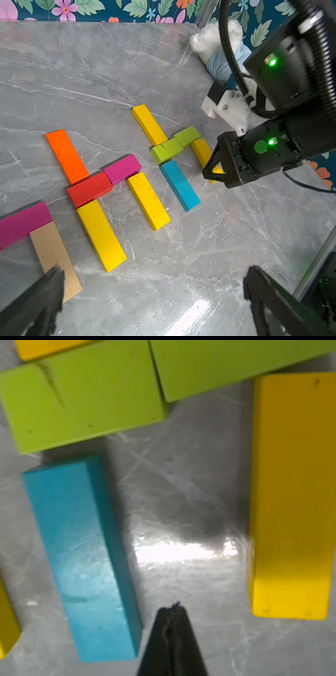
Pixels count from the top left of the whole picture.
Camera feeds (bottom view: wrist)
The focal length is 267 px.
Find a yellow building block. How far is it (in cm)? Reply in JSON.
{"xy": [299, 493], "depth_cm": 9.5}
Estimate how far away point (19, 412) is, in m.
0.102
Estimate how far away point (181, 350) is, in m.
0.091
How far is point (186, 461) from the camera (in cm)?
11.3
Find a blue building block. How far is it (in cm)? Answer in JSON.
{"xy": [80, 555], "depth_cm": 11.4}
